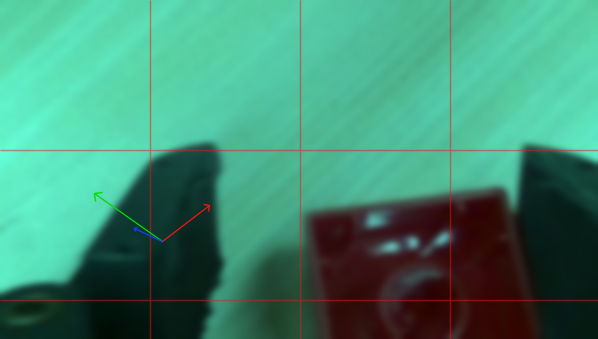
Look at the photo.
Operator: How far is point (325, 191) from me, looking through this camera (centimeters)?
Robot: 12.4 centimeters or so.
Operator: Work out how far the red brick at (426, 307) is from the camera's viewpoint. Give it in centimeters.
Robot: Its depth is about 8.6 centimeters.
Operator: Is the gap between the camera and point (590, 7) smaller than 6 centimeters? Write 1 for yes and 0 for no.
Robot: 0
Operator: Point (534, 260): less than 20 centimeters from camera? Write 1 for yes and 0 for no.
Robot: 1
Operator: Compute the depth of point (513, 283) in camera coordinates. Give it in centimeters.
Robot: I'd estimate 8.9 centimeters.
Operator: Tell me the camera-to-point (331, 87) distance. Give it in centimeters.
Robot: Close to 13.1 centimeters.
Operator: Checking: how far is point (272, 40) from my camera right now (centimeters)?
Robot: Somewhere near 13.4 centimeters.
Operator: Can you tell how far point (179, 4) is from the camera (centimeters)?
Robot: It's about 13.7 centimeters away.
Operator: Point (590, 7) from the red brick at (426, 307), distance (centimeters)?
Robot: roughly 8.6 centimeters
